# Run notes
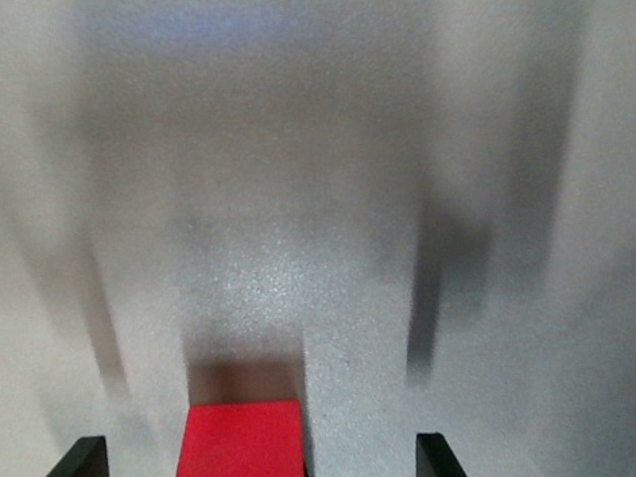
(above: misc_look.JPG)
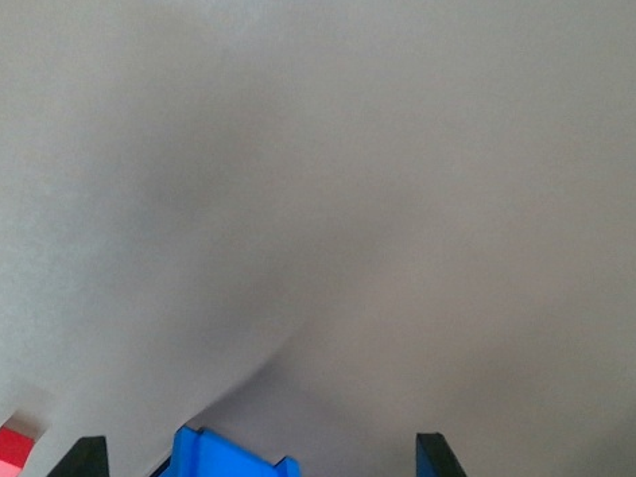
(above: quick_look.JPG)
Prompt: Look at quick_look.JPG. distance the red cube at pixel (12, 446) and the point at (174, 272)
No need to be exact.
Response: roughly 24 centimeters

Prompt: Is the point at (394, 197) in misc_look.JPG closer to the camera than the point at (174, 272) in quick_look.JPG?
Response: yes

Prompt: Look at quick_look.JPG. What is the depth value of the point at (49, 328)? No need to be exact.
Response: roughly 45 centimeters

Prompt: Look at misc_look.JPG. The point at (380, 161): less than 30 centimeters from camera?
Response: yes

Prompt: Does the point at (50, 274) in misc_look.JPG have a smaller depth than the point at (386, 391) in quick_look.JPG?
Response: yes

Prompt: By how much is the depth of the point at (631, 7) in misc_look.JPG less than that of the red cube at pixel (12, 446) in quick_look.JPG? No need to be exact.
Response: 36 centimeters

